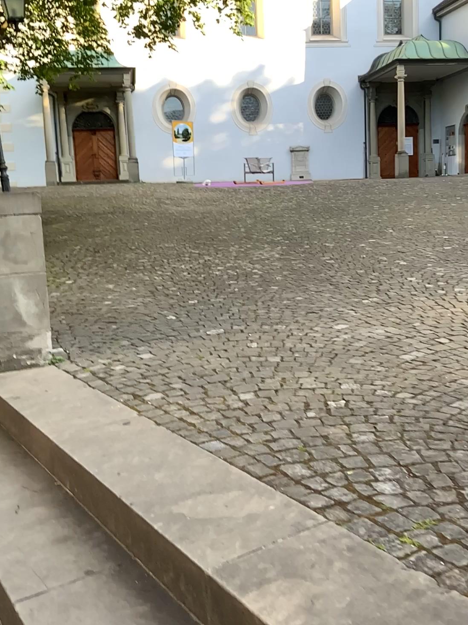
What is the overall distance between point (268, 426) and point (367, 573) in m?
1.01

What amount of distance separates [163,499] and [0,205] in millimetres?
2306

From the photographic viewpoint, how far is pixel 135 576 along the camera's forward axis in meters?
1.80

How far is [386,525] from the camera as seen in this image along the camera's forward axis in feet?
5.56

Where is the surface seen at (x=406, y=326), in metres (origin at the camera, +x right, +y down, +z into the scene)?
(1.02, 0.09, 4.03)

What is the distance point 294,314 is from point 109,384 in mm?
1615

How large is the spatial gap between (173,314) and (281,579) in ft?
9.93

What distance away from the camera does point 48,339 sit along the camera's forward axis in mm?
3701

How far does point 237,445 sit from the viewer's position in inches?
89.9

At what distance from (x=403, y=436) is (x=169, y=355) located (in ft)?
4.90

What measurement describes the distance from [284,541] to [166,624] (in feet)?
1.05

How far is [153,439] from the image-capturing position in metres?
2.35

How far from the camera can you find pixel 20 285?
357 centimetres

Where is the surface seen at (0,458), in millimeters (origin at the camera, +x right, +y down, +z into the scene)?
(-901, 560, 2704)

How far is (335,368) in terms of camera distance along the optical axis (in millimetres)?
3192

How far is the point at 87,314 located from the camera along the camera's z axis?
4.38m

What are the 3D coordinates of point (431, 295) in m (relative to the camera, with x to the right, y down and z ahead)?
(1.44, -0.12, 4.91)

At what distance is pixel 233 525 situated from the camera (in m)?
1.71
